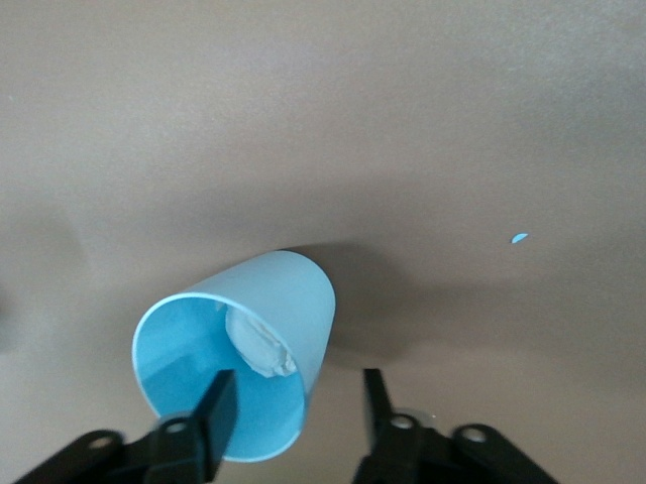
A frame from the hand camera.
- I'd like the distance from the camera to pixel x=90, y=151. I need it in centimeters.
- 23.3 centimeters
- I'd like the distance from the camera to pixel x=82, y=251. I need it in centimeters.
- 25.9 centimeters
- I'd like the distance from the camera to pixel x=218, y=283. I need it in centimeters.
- 15.3 centimeters
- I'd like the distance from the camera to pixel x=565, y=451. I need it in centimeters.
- 20.8 centimeters
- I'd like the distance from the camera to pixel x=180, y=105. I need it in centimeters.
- 20.8 centimeters
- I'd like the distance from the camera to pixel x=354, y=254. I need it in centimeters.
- 20.7 centimeters
